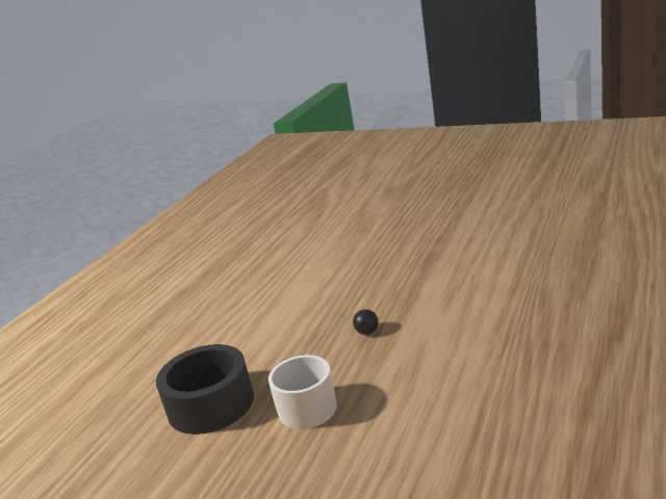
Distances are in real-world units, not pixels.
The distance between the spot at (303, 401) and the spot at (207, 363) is 15.6 cm.
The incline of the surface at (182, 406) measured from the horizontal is 90 deg.
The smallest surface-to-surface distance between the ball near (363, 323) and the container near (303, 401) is 10.3 cm.
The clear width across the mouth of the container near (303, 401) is 5.8 cm.
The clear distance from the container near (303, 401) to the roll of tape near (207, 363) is 3.5 cm.
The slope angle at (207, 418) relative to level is 90 deg.
